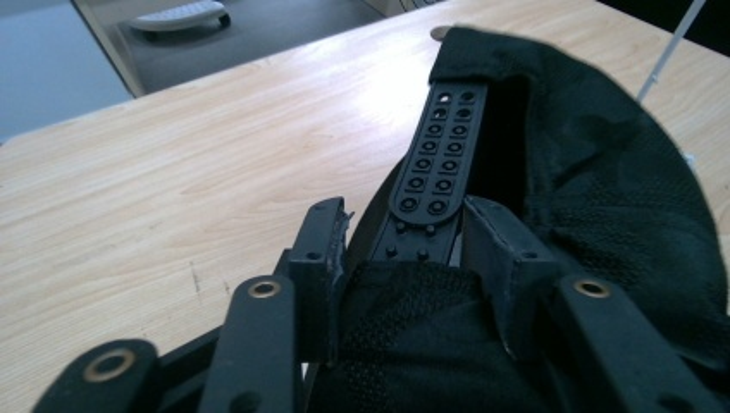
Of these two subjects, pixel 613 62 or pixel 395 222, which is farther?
pixel 613 62

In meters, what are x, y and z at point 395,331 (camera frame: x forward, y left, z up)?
(0.083, -0.007, -0.028)

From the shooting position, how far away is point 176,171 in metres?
0.367

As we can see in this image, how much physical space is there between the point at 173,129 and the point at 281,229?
0.193 meters

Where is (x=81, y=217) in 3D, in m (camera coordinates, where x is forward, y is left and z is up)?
(0.334, 0.256, -0.010)

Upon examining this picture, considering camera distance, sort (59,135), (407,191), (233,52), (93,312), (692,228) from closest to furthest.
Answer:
(692,228) → (407,191) → (93,312) → (59,135) → (233,52)

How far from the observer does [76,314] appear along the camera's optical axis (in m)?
0.277

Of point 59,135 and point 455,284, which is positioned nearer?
point 455,284

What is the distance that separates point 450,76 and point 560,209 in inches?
3.76

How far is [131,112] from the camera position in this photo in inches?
16.81

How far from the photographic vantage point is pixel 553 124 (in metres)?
0.159

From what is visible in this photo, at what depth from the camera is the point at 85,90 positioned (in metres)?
1.153

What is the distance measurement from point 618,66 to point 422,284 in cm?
50.5

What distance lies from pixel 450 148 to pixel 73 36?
132.2cm

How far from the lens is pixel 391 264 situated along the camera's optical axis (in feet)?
0.327

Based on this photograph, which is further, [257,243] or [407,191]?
[257,243]

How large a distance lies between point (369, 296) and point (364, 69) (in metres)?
0.420

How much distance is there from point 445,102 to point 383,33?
39.0cm

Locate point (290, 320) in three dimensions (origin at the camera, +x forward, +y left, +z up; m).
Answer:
(0.060, 0.012, -0.018)

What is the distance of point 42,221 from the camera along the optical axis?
0.333 m

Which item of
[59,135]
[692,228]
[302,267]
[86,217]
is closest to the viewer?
[302,267]

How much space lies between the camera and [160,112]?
425 millimetres

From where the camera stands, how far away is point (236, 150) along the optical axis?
38.3 cm
